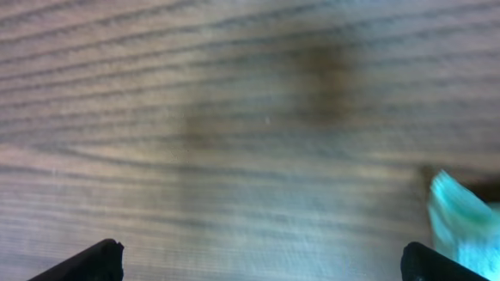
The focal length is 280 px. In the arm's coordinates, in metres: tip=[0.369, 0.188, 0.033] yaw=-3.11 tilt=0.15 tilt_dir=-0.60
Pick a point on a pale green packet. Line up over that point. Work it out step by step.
Pale green packet: at (490, 236)
Where the gripper would land: (279, 199)
Offset right in the image ~ 0.076 m
Offset up in the image ~ 0.005 m, after correcting for the viewing angle (in raw pixels, the point is below the landing spot)
Image right, in the arm's axes = (cos(yaw), sin(yaw)) = (cos(-3.11), sin(-3.11)) = (-1.000, -0.032)
Image up, in the arm's axes = (-sin(yaw), cos(yaw)) = (0.032, -1.000)
Move = offset right * image right + offset up * image up = 0.076 * (-1.000, -0.032) + 0.005 * (0.032, -1.000) = (-0.076, -0.007) m
New position = tip + move = (0.369, 0.188) + (-0.076, -0.007) = (0.293, 0.181) m
Length of the move = sqrt((-0.076)**2 + (-0.007)**2) = 0.076 m
Lined up already (within 0.02 m)? 0.076 >= 0.02, so no
